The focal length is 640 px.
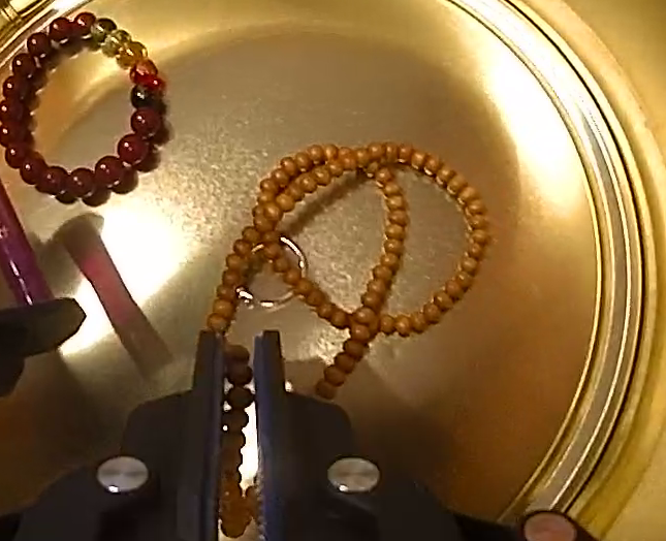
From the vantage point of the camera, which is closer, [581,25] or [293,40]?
[581,25]

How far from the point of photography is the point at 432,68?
0.651ft

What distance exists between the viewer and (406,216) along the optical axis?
7.36 inches

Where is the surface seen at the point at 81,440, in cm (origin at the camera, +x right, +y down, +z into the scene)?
(-7.5, 5.4, 17.7)

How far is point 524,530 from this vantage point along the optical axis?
7.3 cm

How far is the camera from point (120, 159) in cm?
19.5

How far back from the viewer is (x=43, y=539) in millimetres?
67

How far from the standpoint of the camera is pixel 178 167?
197mm

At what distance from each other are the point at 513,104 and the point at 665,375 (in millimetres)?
96

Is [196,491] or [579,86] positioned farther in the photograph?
[579,86]

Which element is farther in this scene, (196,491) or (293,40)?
(293,40)

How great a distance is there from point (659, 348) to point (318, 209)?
0.109 m

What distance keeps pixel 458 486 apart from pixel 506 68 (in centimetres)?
13.0

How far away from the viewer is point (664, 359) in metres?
0.154

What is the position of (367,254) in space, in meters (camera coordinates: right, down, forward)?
(0.010, -0.005, 0.186)

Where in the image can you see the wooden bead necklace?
(370, 227)

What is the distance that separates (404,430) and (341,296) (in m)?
0.042

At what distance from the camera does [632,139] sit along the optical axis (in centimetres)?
17.3
